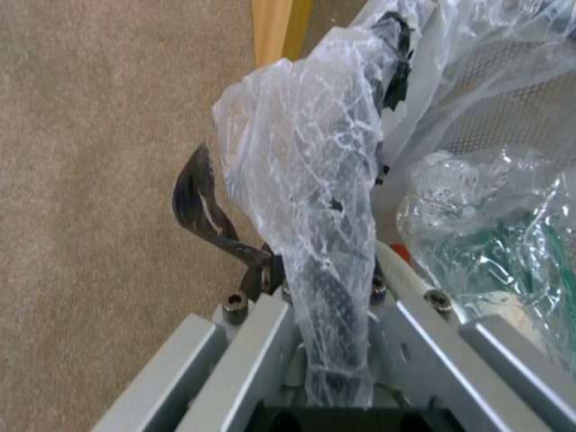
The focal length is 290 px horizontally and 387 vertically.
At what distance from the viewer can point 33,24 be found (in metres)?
0.504

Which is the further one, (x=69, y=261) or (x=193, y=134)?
(x=193, y=134)

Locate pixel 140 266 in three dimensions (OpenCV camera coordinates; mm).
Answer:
(-206, 51, 410)

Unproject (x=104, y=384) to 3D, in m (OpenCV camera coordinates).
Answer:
(-0.225, 0.154, 0.357)

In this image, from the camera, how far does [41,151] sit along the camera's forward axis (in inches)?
16.99

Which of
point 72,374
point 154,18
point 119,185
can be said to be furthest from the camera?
point 154,18

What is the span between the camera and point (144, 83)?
20.05 inches

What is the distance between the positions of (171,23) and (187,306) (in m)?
0.418

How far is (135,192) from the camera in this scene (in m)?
0.442

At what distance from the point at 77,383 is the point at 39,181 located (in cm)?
22.5

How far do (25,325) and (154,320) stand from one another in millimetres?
148

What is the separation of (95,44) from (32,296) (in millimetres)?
340

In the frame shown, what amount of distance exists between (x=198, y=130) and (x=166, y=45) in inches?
6.17

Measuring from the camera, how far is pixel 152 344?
0.385 m

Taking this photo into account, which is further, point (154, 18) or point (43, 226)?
point (154, 18)

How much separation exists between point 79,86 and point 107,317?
0.987ft

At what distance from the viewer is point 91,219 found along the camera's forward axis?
0.415 metres

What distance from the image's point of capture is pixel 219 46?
0.571 meters

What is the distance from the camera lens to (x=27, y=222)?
0.395 meters

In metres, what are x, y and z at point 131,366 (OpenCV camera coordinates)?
(-0.199, 0.143, 0.371)

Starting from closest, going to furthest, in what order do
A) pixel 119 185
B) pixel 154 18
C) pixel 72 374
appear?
pixel 72 374
pixel 119 185
pixel 154 18

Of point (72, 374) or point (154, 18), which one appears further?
point (154, 18)

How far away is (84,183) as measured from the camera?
429 millimetres
